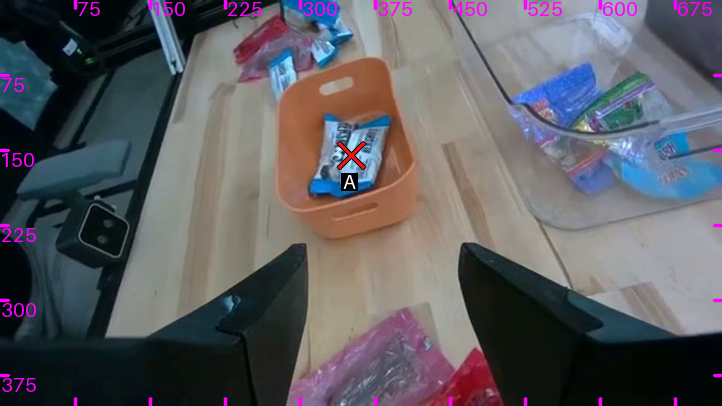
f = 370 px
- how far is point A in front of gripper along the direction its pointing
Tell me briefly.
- I'd say 220 mm.
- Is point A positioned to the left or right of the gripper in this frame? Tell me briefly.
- Easy: left.
